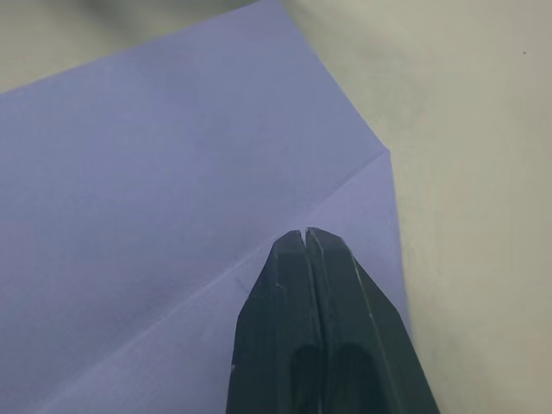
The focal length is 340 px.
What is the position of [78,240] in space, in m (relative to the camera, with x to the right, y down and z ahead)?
(-0.054, 0.010, 0.092)

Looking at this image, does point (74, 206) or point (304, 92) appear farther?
point (304, 92)

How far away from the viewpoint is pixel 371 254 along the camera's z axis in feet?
0.356

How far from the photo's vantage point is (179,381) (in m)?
0.082

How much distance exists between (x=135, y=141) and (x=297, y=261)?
0.221 feet

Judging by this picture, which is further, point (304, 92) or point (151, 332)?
point (304, 92)

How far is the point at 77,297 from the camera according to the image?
8.7cm

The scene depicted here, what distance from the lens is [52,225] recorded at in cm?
9.2

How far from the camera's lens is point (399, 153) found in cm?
13.0

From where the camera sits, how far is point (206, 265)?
9.6 cm

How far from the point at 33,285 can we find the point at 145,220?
3.2cm

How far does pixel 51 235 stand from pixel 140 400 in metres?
0.049

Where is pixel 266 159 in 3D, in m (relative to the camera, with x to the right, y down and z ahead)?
(-0.003, -0.015, 0.116)

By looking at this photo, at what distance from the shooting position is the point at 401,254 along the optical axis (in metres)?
0.111

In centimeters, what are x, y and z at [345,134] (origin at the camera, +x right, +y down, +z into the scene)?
(2.7, -2.7, 12.9)

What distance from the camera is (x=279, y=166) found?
4.55 inches

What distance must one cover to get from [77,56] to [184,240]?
0.080 meters

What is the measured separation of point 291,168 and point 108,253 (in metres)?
0.062

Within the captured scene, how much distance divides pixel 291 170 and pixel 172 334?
6.3cm

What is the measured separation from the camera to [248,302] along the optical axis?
0.071m
